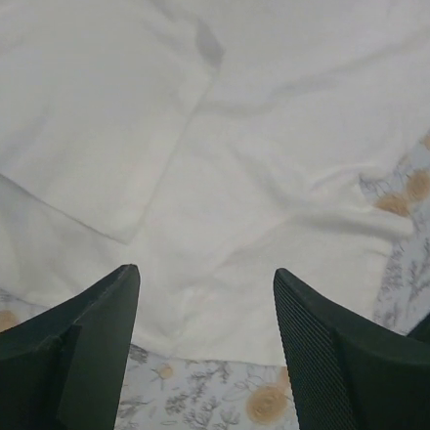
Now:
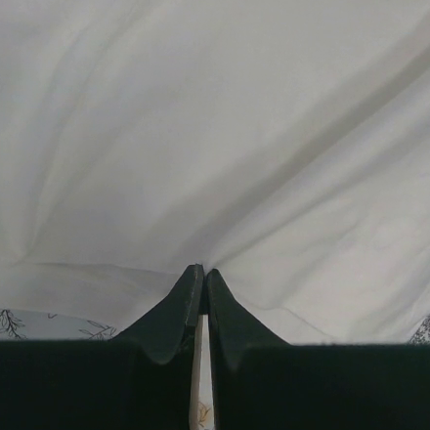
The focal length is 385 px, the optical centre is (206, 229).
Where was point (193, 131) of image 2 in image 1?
[42, 110]
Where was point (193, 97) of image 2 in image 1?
[46, 92]
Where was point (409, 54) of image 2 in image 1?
[172, 99]
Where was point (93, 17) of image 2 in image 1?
out of view
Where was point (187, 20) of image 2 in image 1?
[50, 52]
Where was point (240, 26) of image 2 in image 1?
[79, 63]
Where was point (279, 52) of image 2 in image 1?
[98, 80]
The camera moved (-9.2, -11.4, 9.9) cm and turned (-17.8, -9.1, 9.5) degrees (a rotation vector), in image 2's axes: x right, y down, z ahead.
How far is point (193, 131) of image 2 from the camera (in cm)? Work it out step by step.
Same point in image 1: (42, 110)
Lens distortion: small
With the camera's turn undone = (42, 110) rotated by (17.8, 9.1, -9.5) degrees = (64, 2)
Shift in x = 64 - 193 = -129 px
Pixels from centre = 64 - 206 = -142 px
Depth = (focal length · move right - pixels from centre · move ahead) / shift = (385 · (-9.2) - (-142) · 9.9) / (-129) = (-3542 - (-1405.8)) / (-129) = -2136.2 / (-129) = 16.6 cm
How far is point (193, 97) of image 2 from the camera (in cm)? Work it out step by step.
Same point in image 1: (46, 92)
Lens distortion: small
With the camera's turn undone = (46, 92) rotated by (17.8, 9.1, -9.5) degrees = (62, -21)
Shift in x = 62 - 193 = -131 px
Pixels from centre = 62 - 206 = -144 px
Depth = (focal length · move right - pixels from centre · move ahead) / shift = (385 · (-9.2) - (-144) · 9.9) / (-131) = (-3542 - (-1425.6)) / (-131) = -2116.4 / (-131) = 16.2 cm
